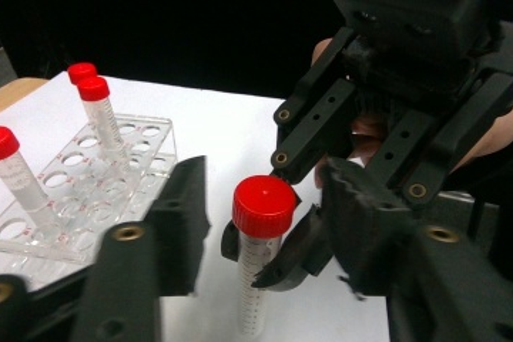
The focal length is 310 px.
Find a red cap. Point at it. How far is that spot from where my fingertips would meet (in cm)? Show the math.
Where the fingertips would meet: pixel (262, 191), depth ≈ 11.4 cm
Red cap: pixel (264, 195), depth ≈ 10.3 cm
Ahead = object depth - fingertip depth = 10.3 - 11.4 = -1.1 cm
Right of the fingertips ≈ 0.0 cm
Down from the fingertips ≈ 0.1 cm
Distance = √(ahead² + right² + down²) = √((-1.1)² + 0.0² + 0.1²) = 1.1 cm
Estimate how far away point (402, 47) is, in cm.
11.9
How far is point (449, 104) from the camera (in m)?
0.111
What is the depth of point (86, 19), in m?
1.133
